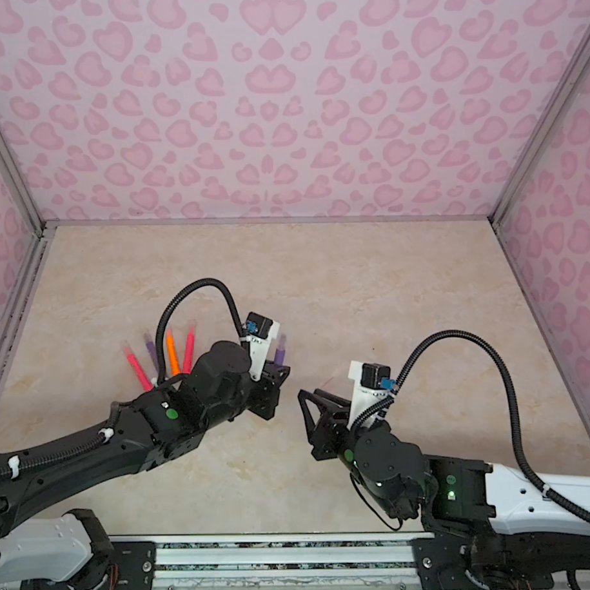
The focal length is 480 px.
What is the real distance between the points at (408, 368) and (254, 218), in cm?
70.3
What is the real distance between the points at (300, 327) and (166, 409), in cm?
49.5
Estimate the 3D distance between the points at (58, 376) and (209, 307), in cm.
33.8
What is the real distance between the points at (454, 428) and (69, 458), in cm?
70.7
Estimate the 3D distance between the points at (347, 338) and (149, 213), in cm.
59.7
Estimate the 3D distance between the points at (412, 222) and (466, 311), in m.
0.284
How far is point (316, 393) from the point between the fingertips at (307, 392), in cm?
1.5
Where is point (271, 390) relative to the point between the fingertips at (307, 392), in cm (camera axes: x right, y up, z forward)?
-5.9, 1.7, -5.1
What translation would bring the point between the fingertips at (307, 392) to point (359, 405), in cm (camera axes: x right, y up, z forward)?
5.6, 0.7, -9.3
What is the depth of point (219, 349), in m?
0.617
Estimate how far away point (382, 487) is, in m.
0.538
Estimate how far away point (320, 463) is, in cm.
85.5
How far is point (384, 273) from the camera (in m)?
1.130
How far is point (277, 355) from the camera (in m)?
0.768
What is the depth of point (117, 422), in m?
0.549
